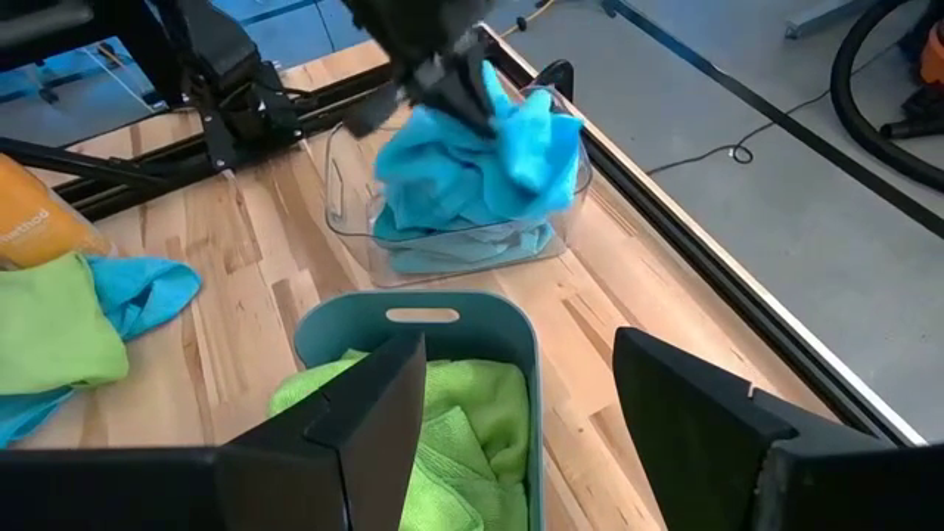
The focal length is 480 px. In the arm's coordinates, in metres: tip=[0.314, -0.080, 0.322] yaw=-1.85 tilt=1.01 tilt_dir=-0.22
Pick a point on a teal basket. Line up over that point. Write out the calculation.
Teal basket: pixel (490, 334)
Spot straight below the gripper: below the image
Offset right in the image ~ -0.029 m
Offset up in the image ~ 0.141 m
Image right, in the arm's axes = (cos(yaw), sin(yaw)) = (cos(-1.85), sin(-1.85)) = (-0.276, -0.961)
Image up, in the arm's axes = (-sin(yaw), cos(yaw)) = (0.961, -0.276)
Move = offset right * image right + offset up * image up = -0.029 * (-0.276, -0.961) + 0.141 * (0.961, -0.276) = (0.144, -0.011) m
Goal = tip + move = (0.314, -0.080) + (0.144, -0.011) = (0.458, -0.091) m
Distance to move = sqrt(0.144**2 + (-0.011)**2) = 0.144 m
Lined up before the move (within 0.02 m)? 0.144 >= 0.02, so no
